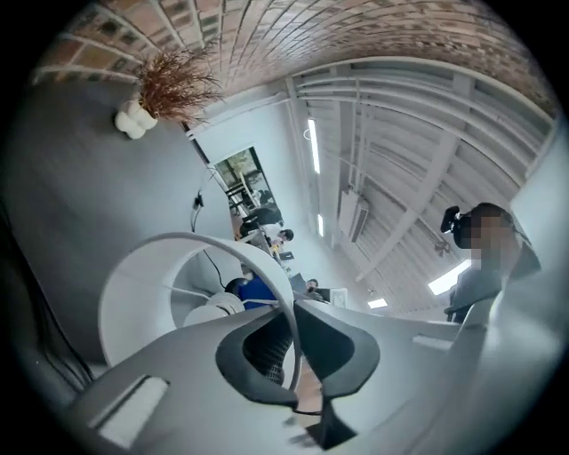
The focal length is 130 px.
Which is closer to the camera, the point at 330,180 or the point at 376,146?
the point at 376,146

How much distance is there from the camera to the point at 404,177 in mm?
1600

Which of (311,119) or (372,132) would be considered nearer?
(372,132)

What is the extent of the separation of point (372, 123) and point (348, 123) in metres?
0.420

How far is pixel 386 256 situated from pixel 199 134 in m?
5.295

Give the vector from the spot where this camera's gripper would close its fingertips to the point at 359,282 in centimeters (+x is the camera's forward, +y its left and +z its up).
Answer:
(396.5, -241.3, -176.2)

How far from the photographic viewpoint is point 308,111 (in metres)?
2.597

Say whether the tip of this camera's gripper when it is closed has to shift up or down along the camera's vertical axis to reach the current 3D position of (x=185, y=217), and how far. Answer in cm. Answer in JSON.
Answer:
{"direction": "up", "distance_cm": 9.0}

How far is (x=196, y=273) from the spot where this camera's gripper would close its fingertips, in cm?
32.8

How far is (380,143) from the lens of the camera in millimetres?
1693

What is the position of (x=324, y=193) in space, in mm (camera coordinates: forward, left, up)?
(4050, -1119, 1118)

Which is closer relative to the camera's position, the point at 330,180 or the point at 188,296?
the point at 188,296

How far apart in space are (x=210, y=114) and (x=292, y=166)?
2.737 meters

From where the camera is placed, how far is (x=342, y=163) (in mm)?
2459

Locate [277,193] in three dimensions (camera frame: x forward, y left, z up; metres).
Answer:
(4.646, 0.371, 1.264)

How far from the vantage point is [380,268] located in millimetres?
3081

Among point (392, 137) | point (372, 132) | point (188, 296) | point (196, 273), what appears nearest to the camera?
point (188, 296)

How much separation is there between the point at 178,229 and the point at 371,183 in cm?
298.4

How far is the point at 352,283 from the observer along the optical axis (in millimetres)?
4078

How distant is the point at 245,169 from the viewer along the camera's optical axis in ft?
12.057

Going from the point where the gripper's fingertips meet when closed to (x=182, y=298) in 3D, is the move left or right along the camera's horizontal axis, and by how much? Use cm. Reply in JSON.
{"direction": "left", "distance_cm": 23.3}

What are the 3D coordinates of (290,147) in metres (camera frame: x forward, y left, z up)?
(3.577, -0.057, 2.407)

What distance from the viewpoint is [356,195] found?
253.2 centimetres

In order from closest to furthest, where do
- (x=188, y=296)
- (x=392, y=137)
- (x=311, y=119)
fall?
(x=188, y=296) → (x=392, y=137) → (x=311, y=119)

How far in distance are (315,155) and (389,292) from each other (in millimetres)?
4038

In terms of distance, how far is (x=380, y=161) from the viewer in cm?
187.6

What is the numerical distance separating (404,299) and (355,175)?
324.6 centimetres
